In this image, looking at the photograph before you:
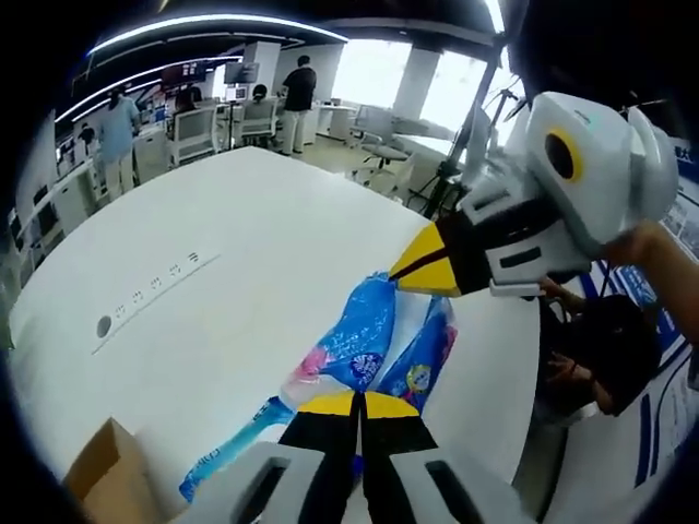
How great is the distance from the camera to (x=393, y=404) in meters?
0.088

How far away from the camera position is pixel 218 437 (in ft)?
0.541

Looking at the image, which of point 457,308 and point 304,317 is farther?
point 457,308

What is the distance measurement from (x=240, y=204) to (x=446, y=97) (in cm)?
409.8

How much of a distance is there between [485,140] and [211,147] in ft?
7.766

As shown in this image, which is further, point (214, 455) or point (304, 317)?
point (304, 317)

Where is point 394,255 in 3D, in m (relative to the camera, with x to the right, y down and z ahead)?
(0.065, -0.052, 0.424)

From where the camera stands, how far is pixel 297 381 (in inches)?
5.01

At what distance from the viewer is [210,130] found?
1519mm

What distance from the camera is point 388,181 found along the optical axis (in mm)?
2541

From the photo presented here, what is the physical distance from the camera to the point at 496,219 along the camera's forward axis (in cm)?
12.0

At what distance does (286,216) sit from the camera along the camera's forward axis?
17.49 inches

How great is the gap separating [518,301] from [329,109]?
4213 mm

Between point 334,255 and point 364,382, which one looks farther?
point 334,255

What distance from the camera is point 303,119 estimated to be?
2.652m

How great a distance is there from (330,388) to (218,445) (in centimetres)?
17.1

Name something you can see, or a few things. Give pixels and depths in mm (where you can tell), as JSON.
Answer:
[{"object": "soft blue plastic pack", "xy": [366, 344], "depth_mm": 136}, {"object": "white table", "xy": [262, 229], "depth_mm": 400}, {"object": "box", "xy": [104, 475]}, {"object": "socket strip", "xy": [153, 284]}]

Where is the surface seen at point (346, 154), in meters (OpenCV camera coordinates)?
(-0.208, -2.028, 3.199)
